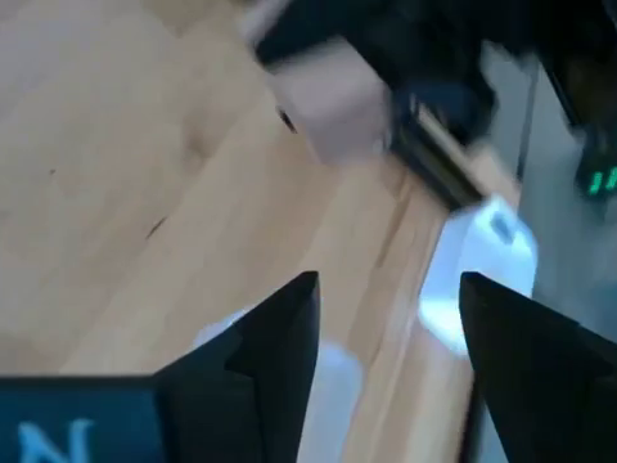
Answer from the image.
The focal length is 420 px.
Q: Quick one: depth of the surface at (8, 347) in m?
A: 0.310
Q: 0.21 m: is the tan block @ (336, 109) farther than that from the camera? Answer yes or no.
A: No
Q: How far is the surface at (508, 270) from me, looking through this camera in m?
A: 0.627
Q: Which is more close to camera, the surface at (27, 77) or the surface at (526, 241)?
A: surface at (27, 77)
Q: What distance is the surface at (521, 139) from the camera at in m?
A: 2.789
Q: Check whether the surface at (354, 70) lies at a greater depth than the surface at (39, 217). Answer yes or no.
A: No
